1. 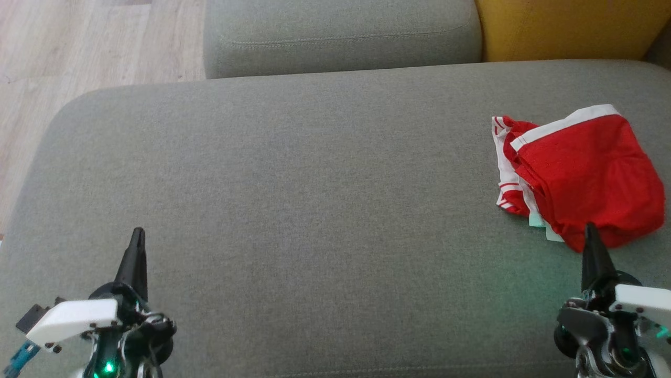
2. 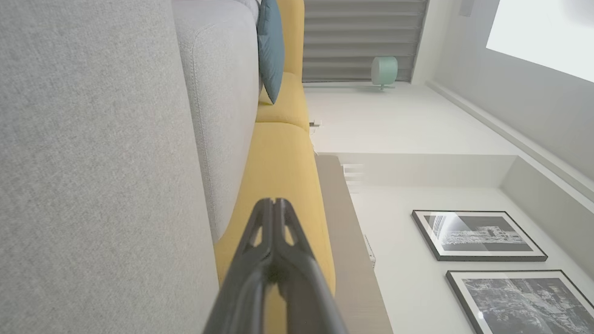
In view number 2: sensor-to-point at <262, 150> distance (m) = 1.41
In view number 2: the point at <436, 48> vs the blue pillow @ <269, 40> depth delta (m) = 2.18
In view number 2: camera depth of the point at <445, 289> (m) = 1.49
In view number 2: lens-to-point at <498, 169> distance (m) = 2.28
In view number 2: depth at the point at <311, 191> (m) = 1.19
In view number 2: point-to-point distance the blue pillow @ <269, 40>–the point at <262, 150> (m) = 0.63
